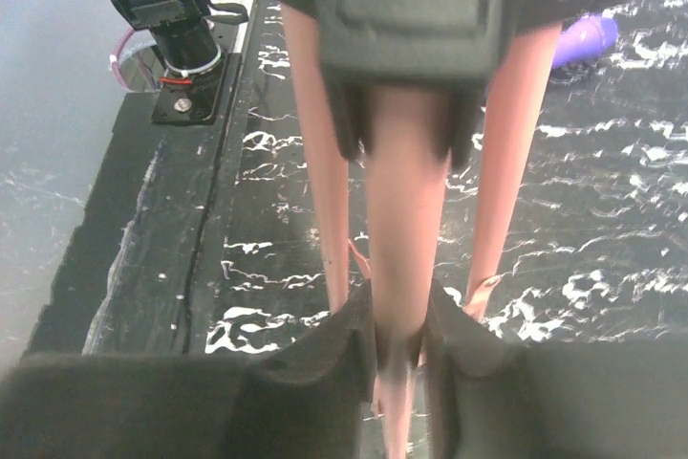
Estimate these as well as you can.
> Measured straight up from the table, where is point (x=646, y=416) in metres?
It's 0.312 meters up.
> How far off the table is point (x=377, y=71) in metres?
It's 0.306 meters up.
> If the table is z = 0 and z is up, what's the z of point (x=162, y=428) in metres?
Its height is 0.311 meters.
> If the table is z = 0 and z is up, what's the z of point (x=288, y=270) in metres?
It's 0.000 meters up.
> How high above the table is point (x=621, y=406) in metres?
Its height is 0.312 meters.
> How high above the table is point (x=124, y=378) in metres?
It's 0.310 meters up.
